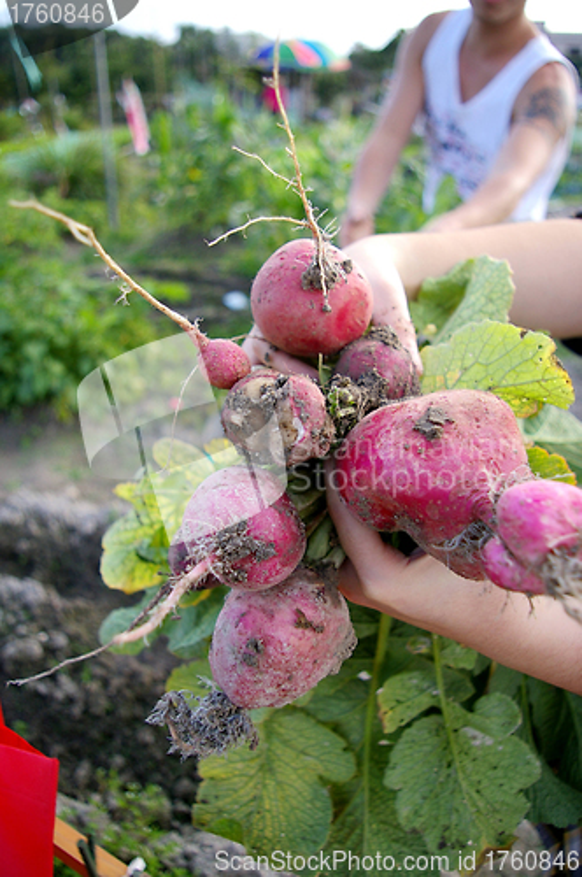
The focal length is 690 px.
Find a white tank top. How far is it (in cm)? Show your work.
Location: (479, 118)
Edge pixels: (454, 13), (511, 218)
Size in the image = √((511 - 454)² + (218 - 13)²) = 213 px
Real size ≈ 50.0 cm
Depth = focal length · real size / size in the image = 690 · 50.0 / 213 = 162.0 cm
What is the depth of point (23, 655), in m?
1.30
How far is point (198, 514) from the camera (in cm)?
66.1
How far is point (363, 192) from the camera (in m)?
1.81
